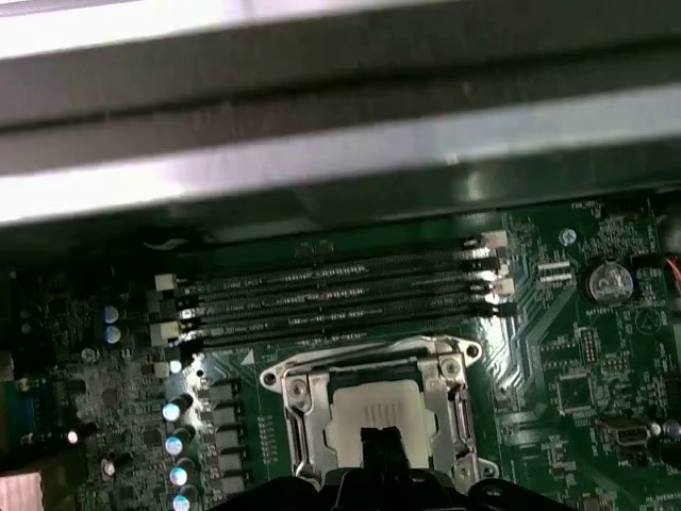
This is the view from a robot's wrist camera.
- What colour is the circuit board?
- dark green
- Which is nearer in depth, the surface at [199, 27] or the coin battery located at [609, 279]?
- The surface at [199, 27], I think.
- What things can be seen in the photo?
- circuit board, processor in its socket, memory slots, coin battery, capacitors, black gripper, metal bar
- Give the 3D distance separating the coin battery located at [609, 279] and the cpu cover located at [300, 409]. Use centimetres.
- About 15 cm, straight-line.
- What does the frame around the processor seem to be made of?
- It seems to be made of shiny metal.
